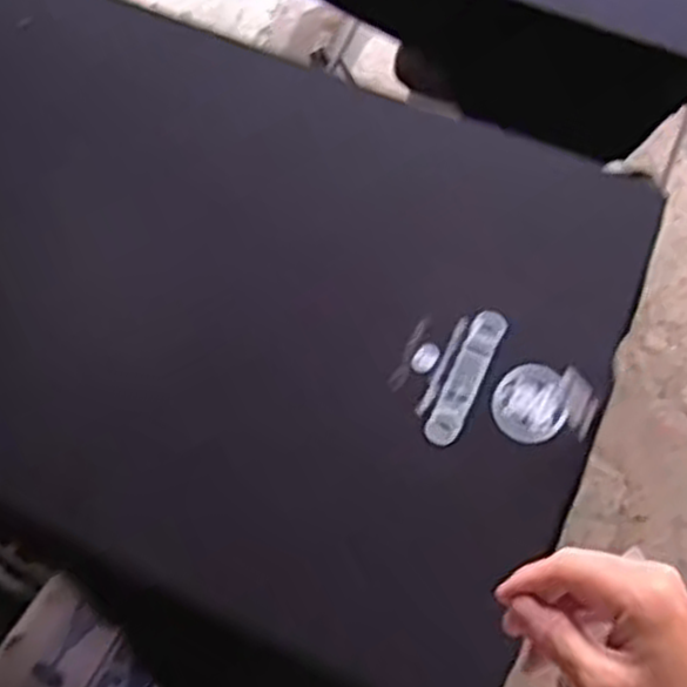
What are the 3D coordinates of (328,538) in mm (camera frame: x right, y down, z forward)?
(-9, 126, 625)

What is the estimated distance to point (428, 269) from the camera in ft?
2.27

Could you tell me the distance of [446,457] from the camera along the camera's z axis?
62.0 centimetres

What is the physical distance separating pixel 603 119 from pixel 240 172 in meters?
0.31

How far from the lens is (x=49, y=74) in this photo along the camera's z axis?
0.80 meters

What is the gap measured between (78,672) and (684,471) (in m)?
1.00

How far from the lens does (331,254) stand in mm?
730

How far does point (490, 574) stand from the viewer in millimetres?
592

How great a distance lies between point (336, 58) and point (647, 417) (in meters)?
0.82

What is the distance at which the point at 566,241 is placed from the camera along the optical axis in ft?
2.19

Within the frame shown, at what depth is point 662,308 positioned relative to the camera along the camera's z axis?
1704mm

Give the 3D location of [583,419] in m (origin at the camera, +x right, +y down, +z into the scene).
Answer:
(0.151, 0.047, 0.590)

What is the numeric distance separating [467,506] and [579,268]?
18.6cm

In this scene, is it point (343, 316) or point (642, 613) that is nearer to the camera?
point (642, 613)

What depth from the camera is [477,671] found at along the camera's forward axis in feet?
1.79

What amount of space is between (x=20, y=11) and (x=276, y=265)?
32.3 centimetres

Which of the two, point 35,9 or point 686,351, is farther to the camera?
point 686,351

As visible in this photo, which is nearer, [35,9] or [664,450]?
[35,9]

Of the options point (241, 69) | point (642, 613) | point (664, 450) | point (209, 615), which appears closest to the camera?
point (642, 613)

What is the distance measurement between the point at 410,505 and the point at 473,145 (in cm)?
28.3

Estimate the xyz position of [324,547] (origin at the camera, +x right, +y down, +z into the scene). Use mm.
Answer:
(-12, 131, 620)

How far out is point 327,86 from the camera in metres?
0.76

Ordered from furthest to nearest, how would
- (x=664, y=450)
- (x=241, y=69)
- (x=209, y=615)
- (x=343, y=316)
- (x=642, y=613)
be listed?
(x=664, y=450) > (x=241, y=69) > (x=343, y=316) > (x=209, y=615) > (x=642, y=613)
